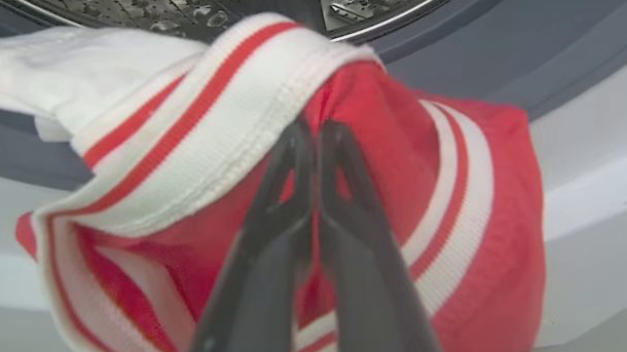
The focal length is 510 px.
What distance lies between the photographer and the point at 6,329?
0.986 ft

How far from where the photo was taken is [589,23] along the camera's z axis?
0.17m

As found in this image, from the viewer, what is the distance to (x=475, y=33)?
0.716ft

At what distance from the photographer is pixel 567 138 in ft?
0.75

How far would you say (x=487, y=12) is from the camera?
0.22 metres

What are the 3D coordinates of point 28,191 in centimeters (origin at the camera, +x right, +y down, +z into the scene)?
(-12.3, 0.6, 22.3)

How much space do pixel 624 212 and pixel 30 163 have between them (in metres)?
0.27

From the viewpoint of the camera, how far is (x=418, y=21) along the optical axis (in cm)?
24.5

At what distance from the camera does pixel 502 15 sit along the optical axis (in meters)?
0.21

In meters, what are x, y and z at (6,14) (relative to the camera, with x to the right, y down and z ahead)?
(-0.143, -0.075, 0.229)

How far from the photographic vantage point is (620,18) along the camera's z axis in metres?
0.17

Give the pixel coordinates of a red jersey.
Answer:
(463, 241)
